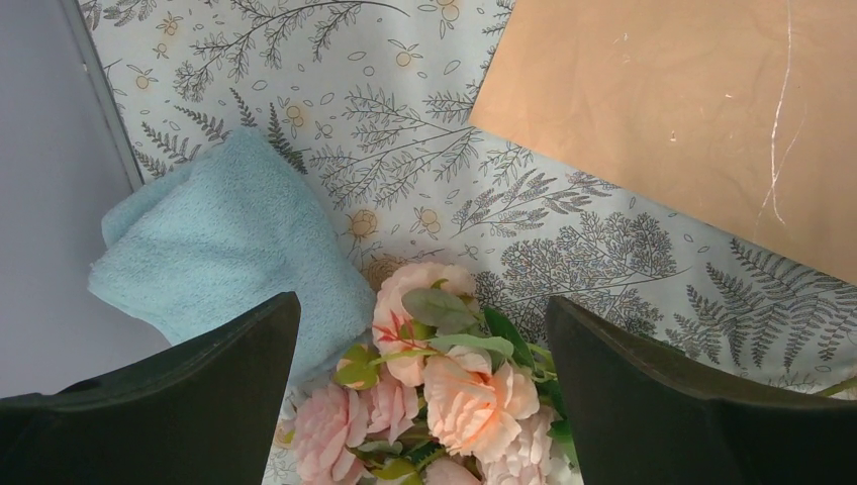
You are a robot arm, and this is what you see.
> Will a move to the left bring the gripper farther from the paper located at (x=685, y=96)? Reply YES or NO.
YES
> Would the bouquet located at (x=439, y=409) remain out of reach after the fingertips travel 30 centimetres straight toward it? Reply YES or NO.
NO
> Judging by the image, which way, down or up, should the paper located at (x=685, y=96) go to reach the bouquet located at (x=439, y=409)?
down
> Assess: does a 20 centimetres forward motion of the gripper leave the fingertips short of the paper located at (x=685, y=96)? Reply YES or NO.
NO
